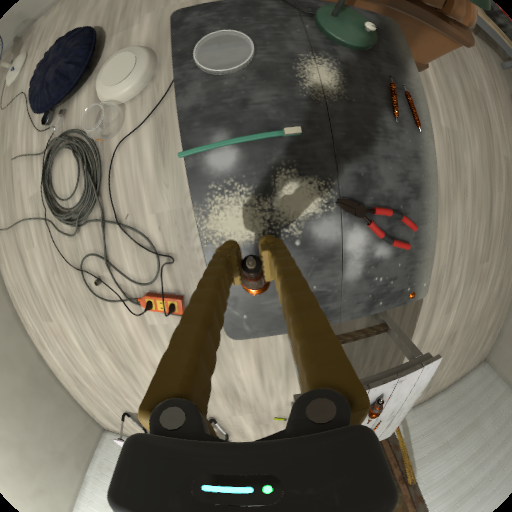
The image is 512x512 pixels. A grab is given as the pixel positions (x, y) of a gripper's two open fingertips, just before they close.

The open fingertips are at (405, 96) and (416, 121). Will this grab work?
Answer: No

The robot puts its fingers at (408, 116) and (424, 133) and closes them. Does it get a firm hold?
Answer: No

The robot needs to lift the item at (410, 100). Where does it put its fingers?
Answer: [[401, 107], [419, 110]]

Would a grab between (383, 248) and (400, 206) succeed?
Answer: Yes

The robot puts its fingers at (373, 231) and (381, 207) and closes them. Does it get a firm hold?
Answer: No

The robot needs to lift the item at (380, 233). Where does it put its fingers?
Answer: [[371, 240], [385, 199]]

